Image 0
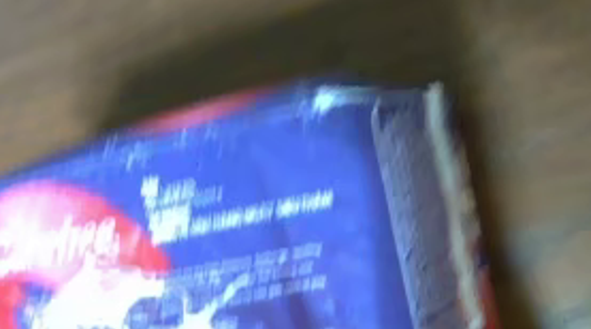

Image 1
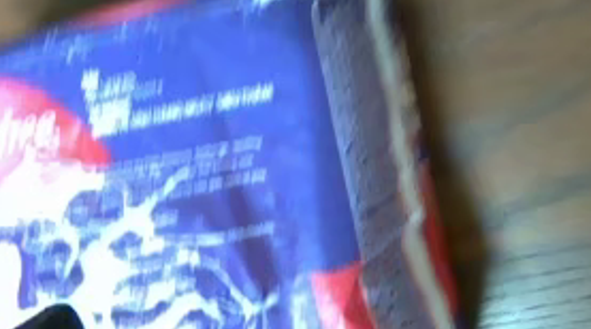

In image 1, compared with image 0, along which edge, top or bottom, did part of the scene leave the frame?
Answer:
top
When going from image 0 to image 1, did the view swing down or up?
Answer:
down
